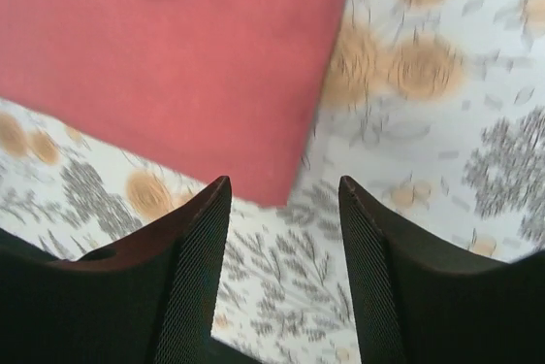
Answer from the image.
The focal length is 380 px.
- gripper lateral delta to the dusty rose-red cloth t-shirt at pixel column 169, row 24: 6 centimetres to the left
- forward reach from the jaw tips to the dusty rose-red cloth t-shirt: 10 centimetres
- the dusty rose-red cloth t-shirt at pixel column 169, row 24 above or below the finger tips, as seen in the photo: above
